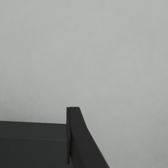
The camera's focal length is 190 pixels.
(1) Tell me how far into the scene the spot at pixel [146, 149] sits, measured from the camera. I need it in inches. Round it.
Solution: Around 12 inches
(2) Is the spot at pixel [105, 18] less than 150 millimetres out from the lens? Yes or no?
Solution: No
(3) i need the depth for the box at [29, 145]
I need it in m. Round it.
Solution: Around 0.23 metres
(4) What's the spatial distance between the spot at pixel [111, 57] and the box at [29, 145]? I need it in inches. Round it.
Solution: Around 6 inches
